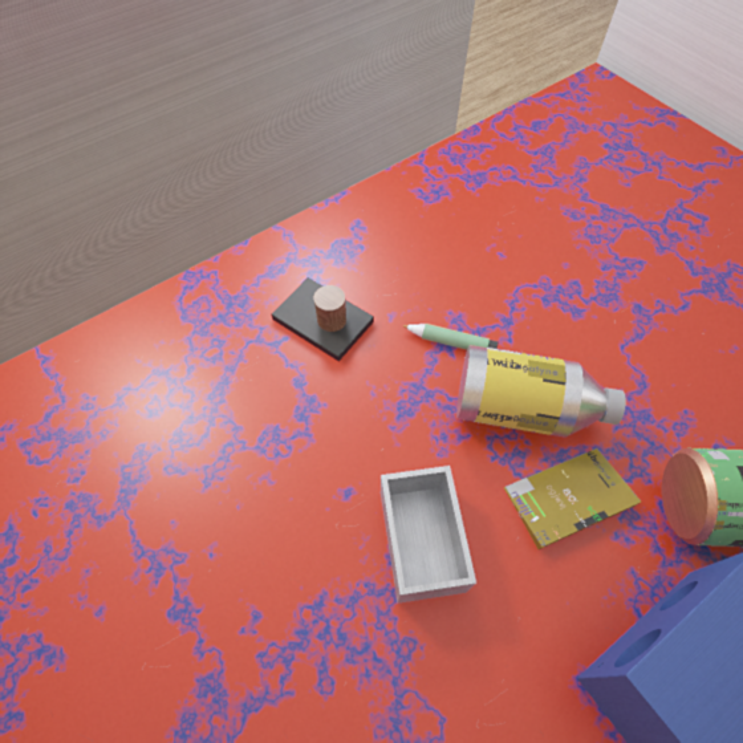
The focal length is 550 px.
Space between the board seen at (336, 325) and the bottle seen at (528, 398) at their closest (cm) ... 10.3 centimetres
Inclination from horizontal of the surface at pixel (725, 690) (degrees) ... 0 degrees
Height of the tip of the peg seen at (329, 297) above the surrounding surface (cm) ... 3.5 centimetres
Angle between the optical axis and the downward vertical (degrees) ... 30 degrees
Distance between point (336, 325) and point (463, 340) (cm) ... 12.5 centimetres
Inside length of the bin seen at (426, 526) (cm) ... 8.1 centimetres
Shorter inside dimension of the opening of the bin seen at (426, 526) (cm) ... 4.7 centimetres
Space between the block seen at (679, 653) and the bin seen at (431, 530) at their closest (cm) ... 9.5 centimetres
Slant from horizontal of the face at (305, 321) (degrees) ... 0 degrees
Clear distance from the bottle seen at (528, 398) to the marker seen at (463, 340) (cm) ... 2.2 centimetres
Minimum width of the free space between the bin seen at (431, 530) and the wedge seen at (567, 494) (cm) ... 5.1 centimetres
